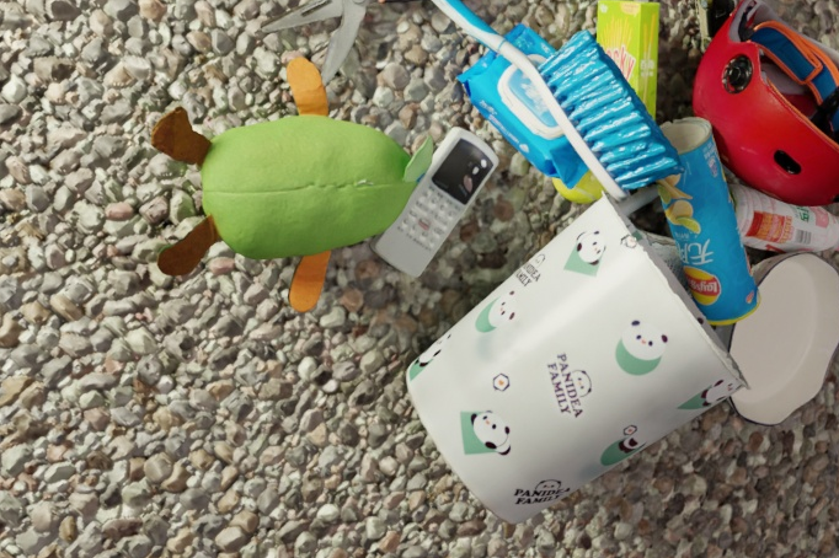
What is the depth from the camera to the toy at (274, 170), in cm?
99.6
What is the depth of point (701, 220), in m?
1.105
